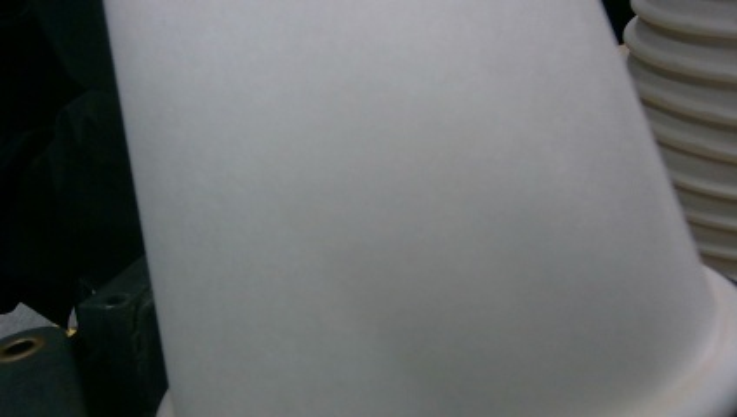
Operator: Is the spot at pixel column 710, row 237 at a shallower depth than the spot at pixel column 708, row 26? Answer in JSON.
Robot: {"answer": false}
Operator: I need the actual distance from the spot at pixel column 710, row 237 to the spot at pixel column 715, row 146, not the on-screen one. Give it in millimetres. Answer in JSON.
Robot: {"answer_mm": 35}
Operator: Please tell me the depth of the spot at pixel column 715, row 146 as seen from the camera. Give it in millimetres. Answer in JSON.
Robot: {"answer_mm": 114}
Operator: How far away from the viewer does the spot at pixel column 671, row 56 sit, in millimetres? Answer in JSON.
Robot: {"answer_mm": 115}
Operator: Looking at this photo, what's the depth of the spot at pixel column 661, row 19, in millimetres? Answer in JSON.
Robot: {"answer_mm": 115}
